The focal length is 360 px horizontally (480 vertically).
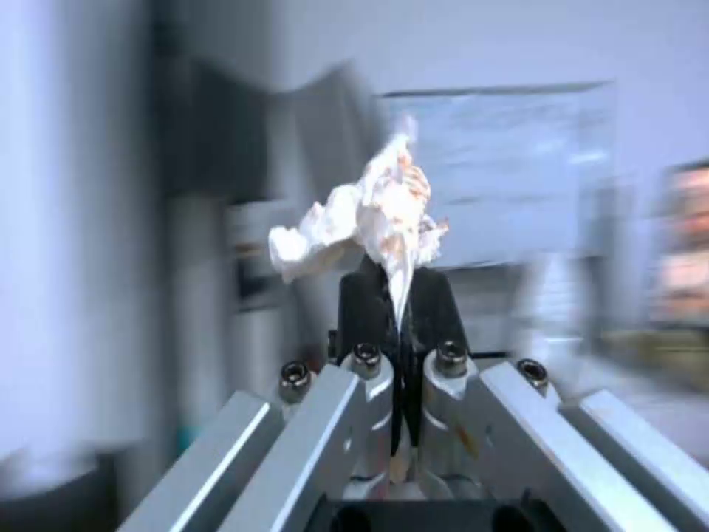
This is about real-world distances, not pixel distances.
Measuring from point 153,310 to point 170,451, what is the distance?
0.756 ft

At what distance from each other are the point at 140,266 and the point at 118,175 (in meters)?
0.146

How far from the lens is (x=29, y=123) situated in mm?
535

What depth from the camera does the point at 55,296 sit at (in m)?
0.558

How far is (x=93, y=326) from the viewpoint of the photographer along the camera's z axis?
61.7cm

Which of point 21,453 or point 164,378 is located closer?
point 21,453

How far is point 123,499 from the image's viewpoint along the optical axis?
1.780 feet

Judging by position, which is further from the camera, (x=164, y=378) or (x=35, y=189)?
(x=164, y=378)

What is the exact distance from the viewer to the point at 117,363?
678mm

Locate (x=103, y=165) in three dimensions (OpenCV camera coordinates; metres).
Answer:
(-0.451, -0.131, 0.640)

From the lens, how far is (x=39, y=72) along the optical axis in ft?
1.739

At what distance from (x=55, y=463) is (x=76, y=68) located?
0.459 metres

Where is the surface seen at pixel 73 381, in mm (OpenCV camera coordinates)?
(-453, 143, 572)

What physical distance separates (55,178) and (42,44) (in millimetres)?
146

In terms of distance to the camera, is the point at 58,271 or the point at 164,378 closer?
the point at 58,271

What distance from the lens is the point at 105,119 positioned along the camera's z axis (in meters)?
0.646

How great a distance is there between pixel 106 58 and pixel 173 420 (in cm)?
53.0

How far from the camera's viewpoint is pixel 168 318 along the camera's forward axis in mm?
706

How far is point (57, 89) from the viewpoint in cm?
54.4

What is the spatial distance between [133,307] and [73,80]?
1.060ft

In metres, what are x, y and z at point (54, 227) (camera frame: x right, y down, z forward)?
(-0.464, -0.041, 0.550)
